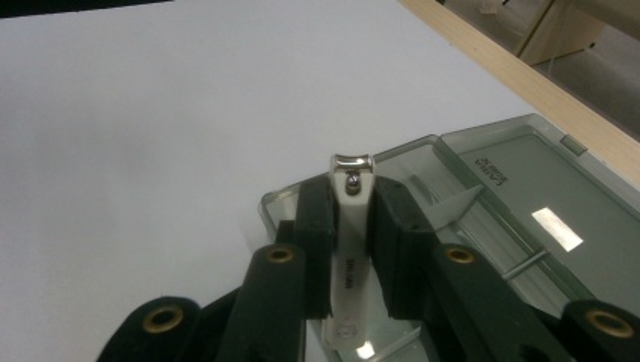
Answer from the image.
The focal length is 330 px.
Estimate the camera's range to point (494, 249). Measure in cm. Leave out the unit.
21.3
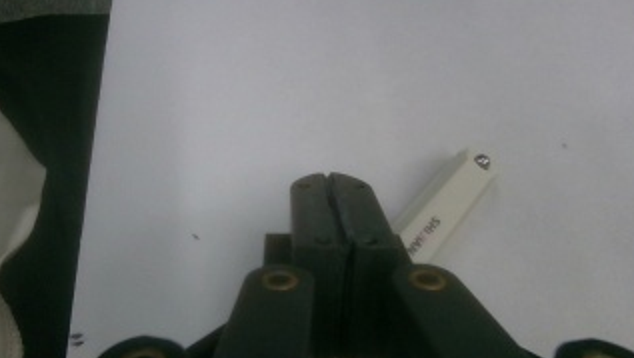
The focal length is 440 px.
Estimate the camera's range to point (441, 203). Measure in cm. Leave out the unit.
11.1
